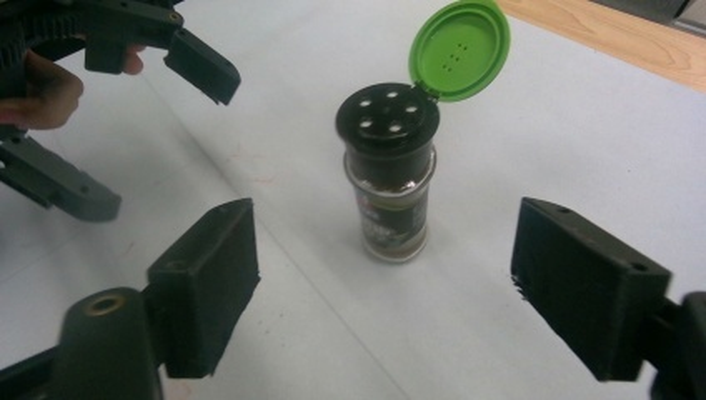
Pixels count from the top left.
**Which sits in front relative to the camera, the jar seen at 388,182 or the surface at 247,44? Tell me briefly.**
The nearer one is the jar seen at 388,182.

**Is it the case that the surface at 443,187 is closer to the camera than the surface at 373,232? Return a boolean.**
false

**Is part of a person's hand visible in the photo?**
Yes, at the left.

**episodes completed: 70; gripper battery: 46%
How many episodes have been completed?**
70 episodes have been completed.

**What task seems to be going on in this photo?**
Grippers seem to be handling a spice shaker on a table, perhaps opening or closing its lid.

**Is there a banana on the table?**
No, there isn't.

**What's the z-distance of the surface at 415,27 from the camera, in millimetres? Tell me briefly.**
Depth: 346 millimetres.

